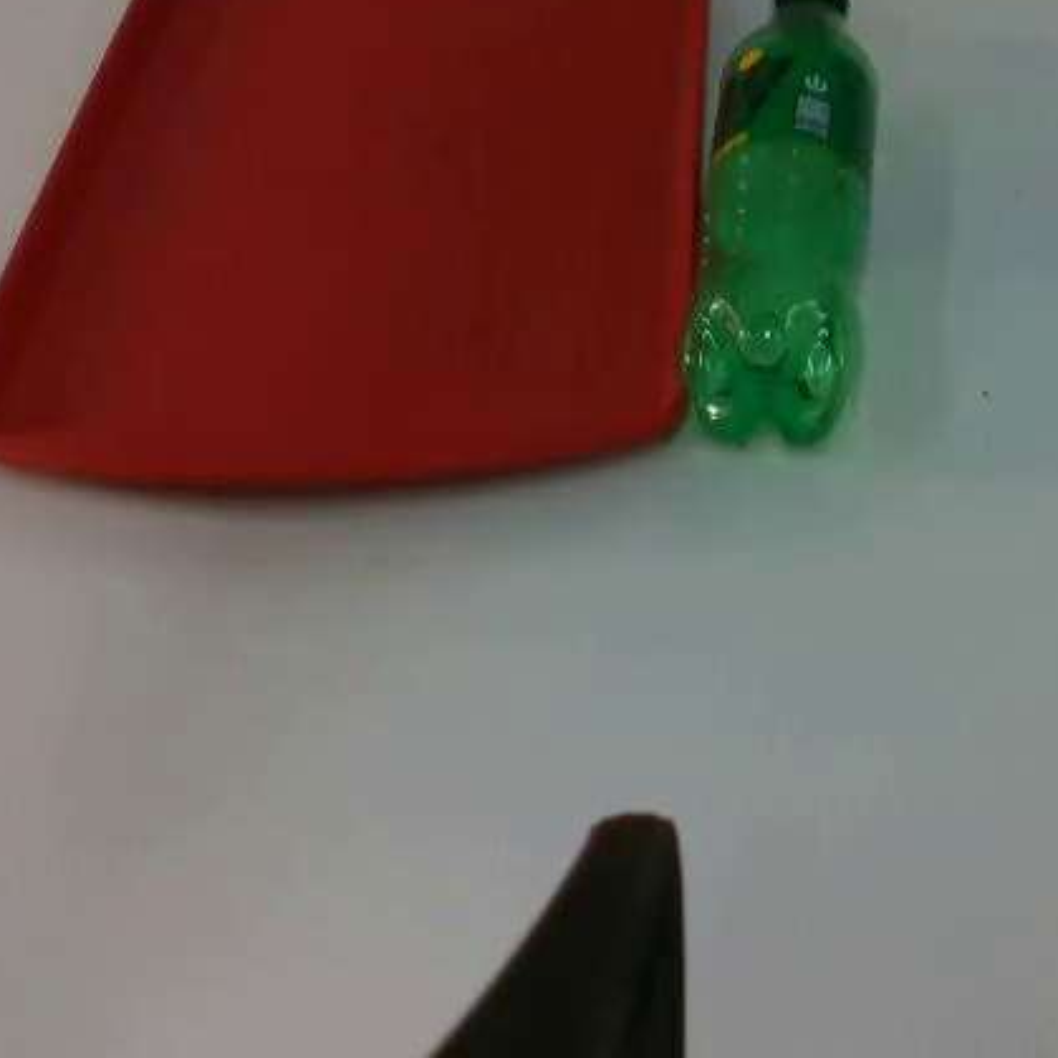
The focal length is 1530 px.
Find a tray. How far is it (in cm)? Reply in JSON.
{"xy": [349, 175], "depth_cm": 62.0}
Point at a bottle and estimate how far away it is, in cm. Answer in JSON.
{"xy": [786, 200], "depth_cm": 51.3}
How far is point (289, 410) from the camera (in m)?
0.538
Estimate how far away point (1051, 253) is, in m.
0.571
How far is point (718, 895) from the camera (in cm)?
41.4
